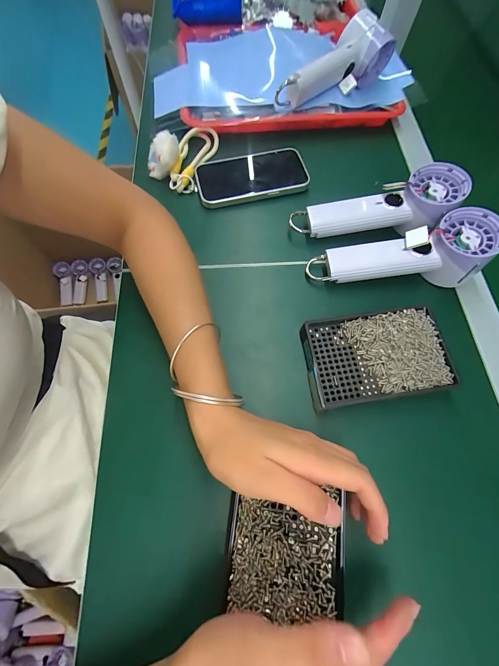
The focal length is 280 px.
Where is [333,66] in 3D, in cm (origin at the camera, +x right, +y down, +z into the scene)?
(11.4, -35.9, 37.8)

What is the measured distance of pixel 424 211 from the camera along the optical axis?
31.7cm

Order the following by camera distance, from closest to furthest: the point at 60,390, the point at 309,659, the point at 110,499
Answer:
the point at 309,659 < the point at 110,499 < the point at 60,390

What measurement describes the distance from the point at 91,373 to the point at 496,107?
1.04m

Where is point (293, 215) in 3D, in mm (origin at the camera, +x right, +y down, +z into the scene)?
(54, -143, 343)

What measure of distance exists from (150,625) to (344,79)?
65.1 cm

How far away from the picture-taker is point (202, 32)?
43.3 centimetres

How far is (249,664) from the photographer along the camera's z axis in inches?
5.62

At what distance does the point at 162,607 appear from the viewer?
0.23 m

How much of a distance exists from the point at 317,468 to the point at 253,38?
567 mm

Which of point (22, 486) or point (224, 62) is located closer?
point (22, 486)

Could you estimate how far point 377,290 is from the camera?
332 mm

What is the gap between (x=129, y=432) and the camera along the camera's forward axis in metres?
0.29

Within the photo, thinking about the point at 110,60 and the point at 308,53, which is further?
the point at 110,60

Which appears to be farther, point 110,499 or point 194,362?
point 110,499

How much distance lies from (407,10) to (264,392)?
0.67 m

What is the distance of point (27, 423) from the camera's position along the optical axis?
30.8 centimetres

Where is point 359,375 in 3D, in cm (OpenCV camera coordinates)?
(11.0, 4.3, 27.9)

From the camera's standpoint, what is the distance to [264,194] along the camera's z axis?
0.36 m

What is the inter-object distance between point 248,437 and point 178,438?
0.13 metres

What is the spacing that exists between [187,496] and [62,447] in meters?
0.14

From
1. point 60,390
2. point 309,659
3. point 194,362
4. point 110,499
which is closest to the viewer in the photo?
point 309,659

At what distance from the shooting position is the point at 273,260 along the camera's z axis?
1.116 ft
